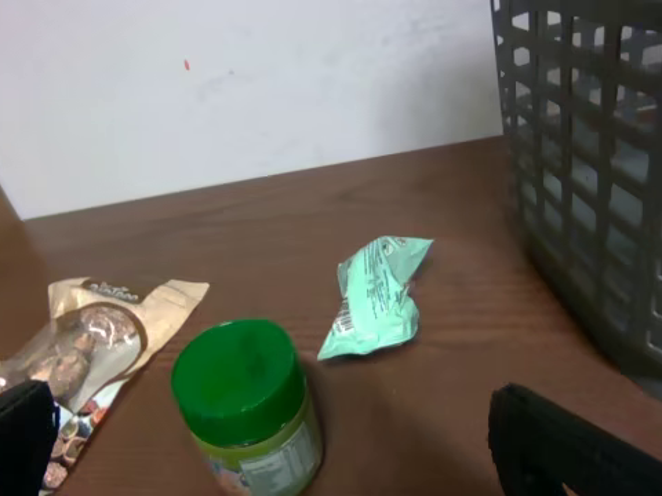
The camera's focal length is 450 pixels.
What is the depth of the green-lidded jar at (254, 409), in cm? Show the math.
Physical size ≈ 6.1 cm
Edge pixels: (192, 432), (307, 391)
Size in the image = √((307 − 192)² + (432 − 391)²) = 122 px
Depth = focal length × physical size / size in the image = 450 × 6.1 / 122 = 22.5 cm
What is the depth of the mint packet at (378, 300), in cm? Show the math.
Physical size ≈ 4.9 cm
Edge pixels: (342, 294), (415, 306)
Size in the image = √((415 − 342)² + (306 − 294)²) = 74 px
Depth = focal length × physical size / size in the image = 450 × 4.9 / 74 = 29.8 cm
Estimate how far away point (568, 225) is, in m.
0.266
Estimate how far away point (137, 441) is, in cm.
30.6
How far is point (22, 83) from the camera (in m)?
0.605
